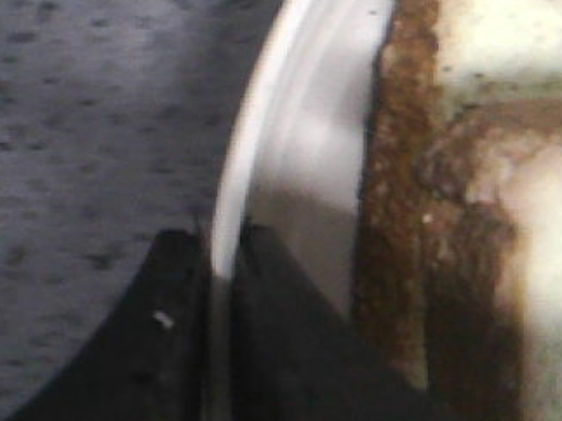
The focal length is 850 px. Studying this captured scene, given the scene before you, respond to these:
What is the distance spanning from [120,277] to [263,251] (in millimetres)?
39

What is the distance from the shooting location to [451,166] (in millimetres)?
122

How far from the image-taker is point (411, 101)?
139 mm

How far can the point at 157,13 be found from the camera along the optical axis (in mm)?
137

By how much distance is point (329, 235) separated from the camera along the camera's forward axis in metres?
0.147

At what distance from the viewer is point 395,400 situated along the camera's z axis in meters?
0.080

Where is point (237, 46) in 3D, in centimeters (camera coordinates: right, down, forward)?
(-0.7, -2.8, 14.5)

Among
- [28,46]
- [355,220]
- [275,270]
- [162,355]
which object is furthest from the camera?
[355,220]

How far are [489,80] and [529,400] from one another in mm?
51

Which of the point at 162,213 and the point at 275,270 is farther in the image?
the point at 162,213

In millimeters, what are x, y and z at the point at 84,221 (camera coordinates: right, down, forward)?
(-32, 2, 138)

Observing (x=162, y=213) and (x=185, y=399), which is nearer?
(x=185, y=399)

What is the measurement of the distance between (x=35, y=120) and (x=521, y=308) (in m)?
0.075

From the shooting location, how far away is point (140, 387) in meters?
0.081

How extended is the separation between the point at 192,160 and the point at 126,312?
0.169ft

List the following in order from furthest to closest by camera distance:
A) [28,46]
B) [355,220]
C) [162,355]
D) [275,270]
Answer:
[355,220] > [28,46] > [275,270] > [162,355]

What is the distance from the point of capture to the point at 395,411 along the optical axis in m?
0.078

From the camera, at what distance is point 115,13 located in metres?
0.134

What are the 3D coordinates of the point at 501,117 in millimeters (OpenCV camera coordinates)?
(31, -13, 123)

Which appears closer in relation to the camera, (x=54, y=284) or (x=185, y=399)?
(x=185, y=399)

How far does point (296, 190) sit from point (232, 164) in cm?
3.0

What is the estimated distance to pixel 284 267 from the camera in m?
0.109

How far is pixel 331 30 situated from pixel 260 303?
0.059m
